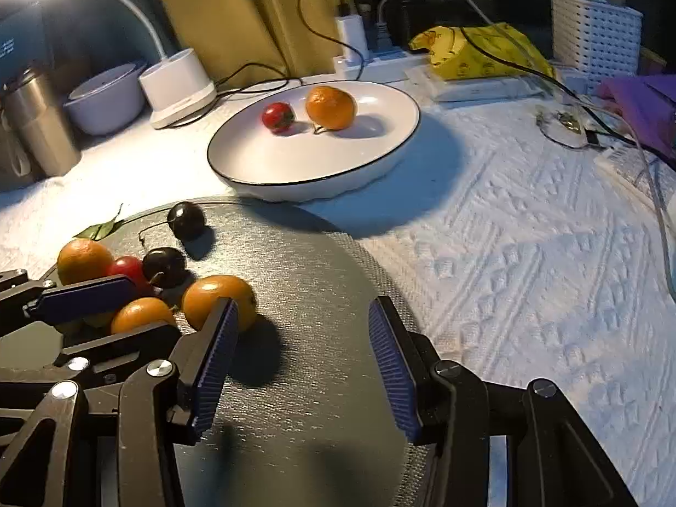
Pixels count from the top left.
1. Would the orange @ x=330, y=105 be narrow enough for fingers opened to 0.76 inches?
a. No
b. Yes
a
2. What 3D move in camera directions (left/right, up/down, forward/back) takes the red tomato @ x=278, y=115 to the position of the white plate @ x=300, y=165?
a. right by 0.8 inches, then up by 2.0 inches, then back by 1.4 inches
b. left by 0.8 inches, then up by 2.0 inches, then back by 1.4 inches
c. left by 0.8 inches, then down by 2.0 inches, then back by 1.4 inches
d. right by 0.8 inches, then down by 2.0 inches, then back by 1.4 inches
d
